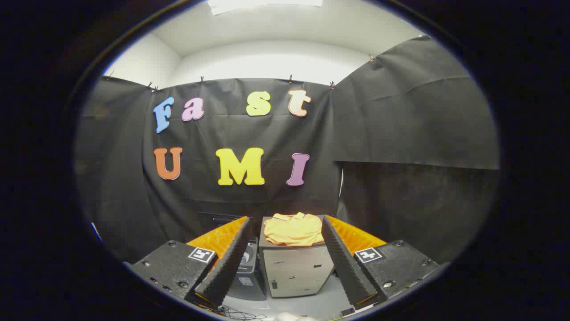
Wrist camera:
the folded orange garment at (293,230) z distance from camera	578 mm
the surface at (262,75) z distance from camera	1021 mm
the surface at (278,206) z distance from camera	1127 mm
